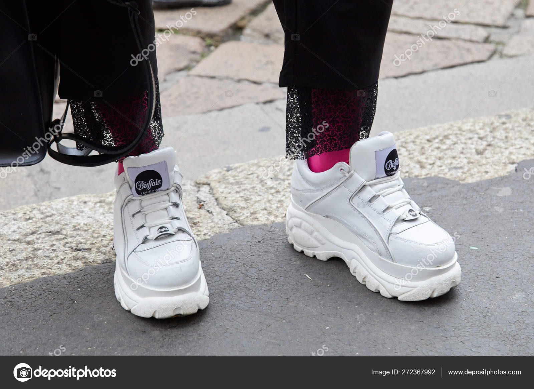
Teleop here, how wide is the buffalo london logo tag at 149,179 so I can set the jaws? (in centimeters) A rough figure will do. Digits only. 4
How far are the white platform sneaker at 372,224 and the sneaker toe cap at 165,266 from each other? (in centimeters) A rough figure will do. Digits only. 26
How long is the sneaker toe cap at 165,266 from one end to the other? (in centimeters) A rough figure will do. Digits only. 9
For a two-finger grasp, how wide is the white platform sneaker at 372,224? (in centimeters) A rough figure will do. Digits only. 12
